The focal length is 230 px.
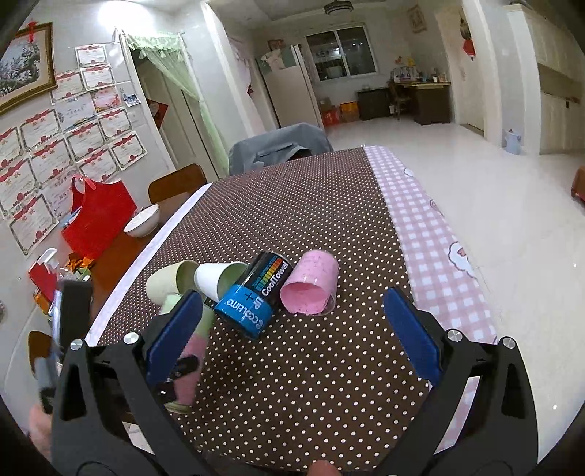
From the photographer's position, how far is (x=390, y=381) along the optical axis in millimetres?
172

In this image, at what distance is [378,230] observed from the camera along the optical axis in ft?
1.185

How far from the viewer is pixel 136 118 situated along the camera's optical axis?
3.856 ft

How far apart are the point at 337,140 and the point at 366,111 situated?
4.621 ft

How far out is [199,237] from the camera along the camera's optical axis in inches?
21.06

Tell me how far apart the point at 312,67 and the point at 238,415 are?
16.960 ft

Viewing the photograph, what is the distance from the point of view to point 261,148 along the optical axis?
102.4 cm

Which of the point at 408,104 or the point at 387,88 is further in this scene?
the point at 387,88

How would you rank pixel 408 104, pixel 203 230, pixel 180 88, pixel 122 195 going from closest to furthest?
pixel 203 230 → pixel 122 195 → pixel 180 88 → pixel 408 104

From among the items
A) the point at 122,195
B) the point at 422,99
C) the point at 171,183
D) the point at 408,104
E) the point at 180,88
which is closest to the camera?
the point at 122,195

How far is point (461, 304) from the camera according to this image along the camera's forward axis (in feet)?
0.676

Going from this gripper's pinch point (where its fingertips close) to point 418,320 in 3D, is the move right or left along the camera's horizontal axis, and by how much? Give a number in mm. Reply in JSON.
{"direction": "right", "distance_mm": 50}

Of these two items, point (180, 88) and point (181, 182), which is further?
point (180, 88)

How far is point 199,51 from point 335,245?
2570 mm

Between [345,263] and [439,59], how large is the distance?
427.7cm

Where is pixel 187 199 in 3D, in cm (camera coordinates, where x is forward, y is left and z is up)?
(83.0, 42.2, 10.7)

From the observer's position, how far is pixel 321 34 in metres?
3.442

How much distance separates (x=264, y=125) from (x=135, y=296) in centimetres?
294.6

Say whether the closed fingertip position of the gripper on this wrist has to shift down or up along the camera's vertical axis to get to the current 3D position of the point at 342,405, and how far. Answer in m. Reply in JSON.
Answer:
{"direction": "down", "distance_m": 0.141}

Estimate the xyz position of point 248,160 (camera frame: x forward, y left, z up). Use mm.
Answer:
(1044, 219, 318)

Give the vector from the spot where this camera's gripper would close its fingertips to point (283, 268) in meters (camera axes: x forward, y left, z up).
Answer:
(0.160, 0.015, -0.018)

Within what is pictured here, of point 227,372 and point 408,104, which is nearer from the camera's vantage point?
point 227,372

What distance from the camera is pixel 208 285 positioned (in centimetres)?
29.4

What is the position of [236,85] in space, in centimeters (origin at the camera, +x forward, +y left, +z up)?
(200.9, 60.1, 148.3)

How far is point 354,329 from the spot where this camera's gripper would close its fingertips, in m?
0.155

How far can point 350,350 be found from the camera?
0.716 ft

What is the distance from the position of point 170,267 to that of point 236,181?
0.514m
